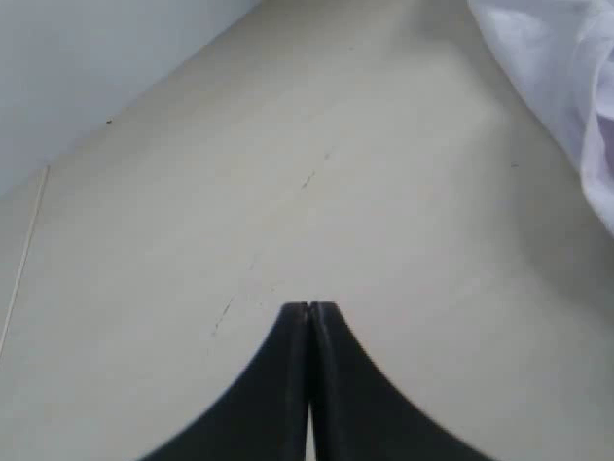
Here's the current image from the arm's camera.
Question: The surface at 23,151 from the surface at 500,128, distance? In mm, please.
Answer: Around 636 millimetres, point to point.

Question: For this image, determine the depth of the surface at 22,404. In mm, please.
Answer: The camera is 411 millimetres from the surface at 22,404.

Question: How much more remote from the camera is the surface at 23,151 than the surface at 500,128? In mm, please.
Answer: About 372 millimetres further away.

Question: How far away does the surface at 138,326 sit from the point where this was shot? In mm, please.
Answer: 385 millimetres, roughly.

